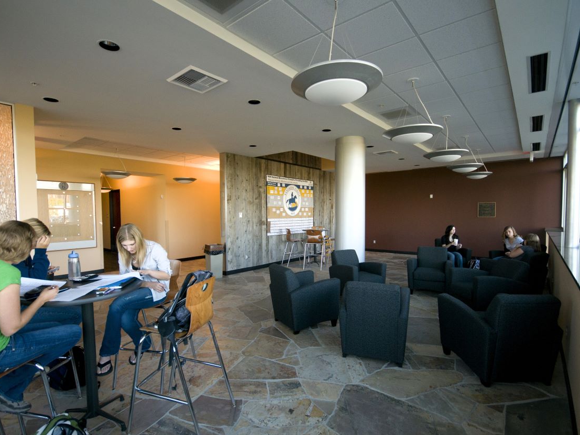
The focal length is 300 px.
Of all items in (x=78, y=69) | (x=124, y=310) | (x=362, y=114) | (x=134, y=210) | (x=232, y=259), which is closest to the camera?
(x=124, y=310)

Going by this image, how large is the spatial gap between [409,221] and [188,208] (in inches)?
313

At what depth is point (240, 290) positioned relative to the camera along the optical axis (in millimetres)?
5834

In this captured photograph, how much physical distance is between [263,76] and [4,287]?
9.77ft

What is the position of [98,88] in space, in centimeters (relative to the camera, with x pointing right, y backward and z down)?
(-232, -353, -157)

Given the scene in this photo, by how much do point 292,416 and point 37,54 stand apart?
390 cm

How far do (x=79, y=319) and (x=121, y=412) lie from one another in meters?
0.97

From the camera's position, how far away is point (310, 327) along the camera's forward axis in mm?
3844

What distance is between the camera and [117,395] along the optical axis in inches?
94.5

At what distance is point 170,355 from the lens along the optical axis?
7.70ft

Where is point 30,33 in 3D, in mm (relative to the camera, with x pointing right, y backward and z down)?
(-2171, -2410, -1536)

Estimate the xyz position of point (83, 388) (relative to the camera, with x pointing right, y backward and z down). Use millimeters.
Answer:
(-1827, -2566, 1507)

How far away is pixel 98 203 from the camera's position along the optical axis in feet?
25.0

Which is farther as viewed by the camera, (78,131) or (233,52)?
(78,131)

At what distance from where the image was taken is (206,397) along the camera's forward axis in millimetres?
2423

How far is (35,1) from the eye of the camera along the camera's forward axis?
6.77 feet

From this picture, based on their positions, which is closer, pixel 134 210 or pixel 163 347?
pixel 163 347

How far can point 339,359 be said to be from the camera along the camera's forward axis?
3.03m

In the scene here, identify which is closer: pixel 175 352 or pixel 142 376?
pixel 175 352

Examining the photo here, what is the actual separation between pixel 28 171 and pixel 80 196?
387 cm

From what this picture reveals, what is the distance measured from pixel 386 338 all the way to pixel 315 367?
740 mm

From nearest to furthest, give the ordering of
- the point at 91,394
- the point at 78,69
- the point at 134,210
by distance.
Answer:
the point at 91,394 < the point at 78,69 < the point at 134,210

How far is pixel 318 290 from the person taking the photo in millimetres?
3636
